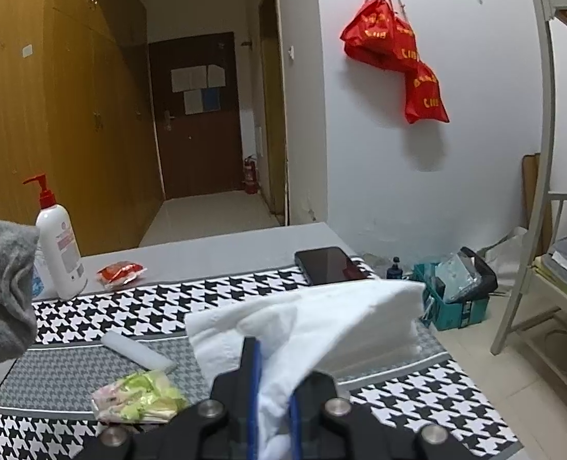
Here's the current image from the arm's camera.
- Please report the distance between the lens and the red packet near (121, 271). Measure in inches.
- 17 in.
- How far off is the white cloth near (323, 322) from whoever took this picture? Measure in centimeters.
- 10 cm.
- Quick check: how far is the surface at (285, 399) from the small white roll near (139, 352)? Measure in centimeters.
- 26 cm.
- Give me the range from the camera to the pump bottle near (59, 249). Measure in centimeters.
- 38 cm.
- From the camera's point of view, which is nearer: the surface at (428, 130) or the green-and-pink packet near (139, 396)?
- The green-and-pink packet near (139, 396).
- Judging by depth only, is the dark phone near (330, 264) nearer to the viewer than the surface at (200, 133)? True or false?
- True.
